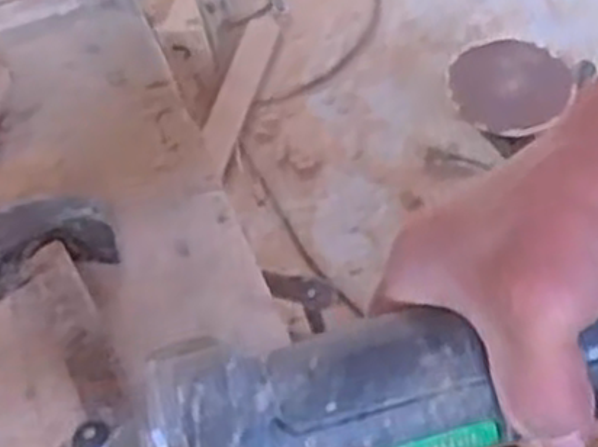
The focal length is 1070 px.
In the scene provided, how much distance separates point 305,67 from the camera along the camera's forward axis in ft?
5.671

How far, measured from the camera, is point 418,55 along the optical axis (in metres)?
1.757

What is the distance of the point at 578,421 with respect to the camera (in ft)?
1.152

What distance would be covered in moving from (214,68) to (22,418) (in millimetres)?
1148

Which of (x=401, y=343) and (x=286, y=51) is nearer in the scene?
(x=401, y=343)

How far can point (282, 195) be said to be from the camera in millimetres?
1580

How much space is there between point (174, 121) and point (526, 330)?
453 millimetres

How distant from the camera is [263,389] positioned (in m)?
0.373

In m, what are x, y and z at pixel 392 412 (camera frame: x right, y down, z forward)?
(0.032, 0.064, 0.368)

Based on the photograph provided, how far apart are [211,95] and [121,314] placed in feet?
3.416

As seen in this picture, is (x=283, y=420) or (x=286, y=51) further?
(x=286, y=51)

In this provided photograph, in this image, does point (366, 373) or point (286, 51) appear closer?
point (366, 373)

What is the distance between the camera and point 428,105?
1690mm

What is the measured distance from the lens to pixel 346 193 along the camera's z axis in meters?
1.593

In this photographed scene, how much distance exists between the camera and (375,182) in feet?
5.270

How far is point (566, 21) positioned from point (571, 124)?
1.579 m

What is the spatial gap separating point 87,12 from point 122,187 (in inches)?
6.76

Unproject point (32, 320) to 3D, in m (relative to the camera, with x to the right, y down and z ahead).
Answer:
(-0.164, 0.059, 0.648)

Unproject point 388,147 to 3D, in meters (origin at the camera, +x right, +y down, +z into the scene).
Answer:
(0.135, -0.117, 1.641)

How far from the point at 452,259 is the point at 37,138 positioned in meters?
0.440

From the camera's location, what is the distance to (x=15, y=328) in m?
0.647
